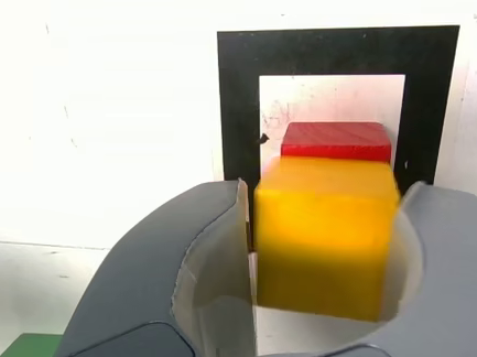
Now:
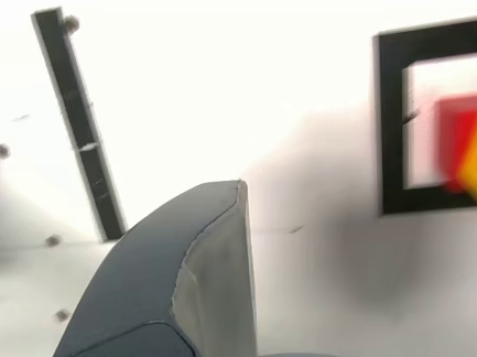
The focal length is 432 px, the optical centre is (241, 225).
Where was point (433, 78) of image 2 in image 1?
[289, 95]
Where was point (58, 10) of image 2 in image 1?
out of view
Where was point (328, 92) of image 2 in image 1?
[166, 95]
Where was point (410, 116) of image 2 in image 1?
[262, 138]
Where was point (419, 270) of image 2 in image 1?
[275, 317]
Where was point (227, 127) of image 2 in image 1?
[52, 123]
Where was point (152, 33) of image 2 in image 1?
out of view
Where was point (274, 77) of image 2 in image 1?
[103, 69]
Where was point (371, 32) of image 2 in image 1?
[215, 27]
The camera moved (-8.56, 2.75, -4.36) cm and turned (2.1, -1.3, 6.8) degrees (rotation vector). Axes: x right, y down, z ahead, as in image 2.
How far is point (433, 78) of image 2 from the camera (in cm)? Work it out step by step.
In image 1: (289, 95)
Lens distortion: small
With the camera's turn undone = (289, 95) rotated by (-2.1, 1.3, -6.8) degrees = (284, 106)
Shift in x = 284 - 433 = -149 px
Pixels from centre = 284 - 241 = 43 px
Depth = (focal length × move right - pixels from centre × move ahead) / shift = (432 × (-8.56) - 43 × (-4.36)) / (-149) = (-3697.92 - (-187.48)) / (-149) = -3510.44 / (-149) = 23.6 cm
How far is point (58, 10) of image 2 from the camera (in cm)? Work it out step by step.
In image 1: out of view, so can't triangulate
Depth by eye ≈ 24.5 cm
